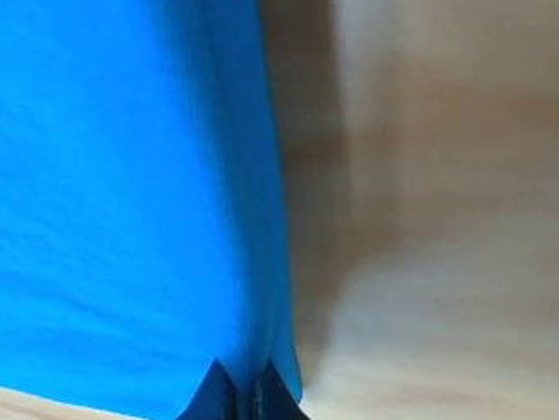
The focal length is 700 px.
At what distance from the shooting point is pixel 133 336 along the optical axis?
163 mm

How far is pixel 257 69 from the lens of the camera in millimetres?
102

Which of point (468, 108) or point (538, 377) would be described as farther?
point (538, 377)

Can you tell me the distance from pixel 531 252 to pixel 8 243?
0.373 feet

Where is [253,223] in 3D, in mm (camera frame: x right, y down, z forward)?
(-4, 2, 117)

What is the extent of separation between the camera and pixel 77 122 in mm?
117

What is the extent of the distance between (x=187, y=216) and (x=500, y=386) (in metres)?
0.071

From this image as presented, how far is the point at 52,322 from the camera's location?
7.02 inches

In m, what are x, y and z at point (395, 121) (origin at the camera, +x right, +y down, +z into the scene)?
(0.017, -0.013, 0.103)

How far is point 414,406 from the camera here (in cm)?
15.5

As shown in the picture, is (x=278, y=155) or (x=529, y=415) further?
(x=529, y=415)

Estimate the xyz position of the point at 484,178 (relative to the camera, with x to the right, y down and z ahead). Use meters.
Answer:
(0.030, -0.004, 0.104)

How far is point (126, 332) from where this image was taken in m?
0.164

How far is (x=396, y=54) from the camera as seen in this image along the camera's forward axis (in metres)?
0.095

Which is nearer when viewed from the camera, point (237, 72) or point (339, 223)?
point (237, 72)

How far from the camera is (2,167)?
13.7 centimetres

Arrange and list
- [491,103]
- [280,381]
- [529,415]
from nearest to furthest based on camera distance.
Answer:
[491,103] → [280,381] → [529,415]

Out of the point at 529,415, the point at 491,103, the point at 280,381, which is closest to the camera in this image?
the point at 491,103

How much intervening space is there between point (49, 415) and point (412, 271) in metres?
0.193

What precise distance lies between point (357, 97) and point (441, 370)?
2.60 inches

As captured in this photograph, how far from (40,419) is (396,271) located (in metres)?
0.202

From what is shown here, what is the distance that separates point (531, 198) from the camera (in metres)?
0.103
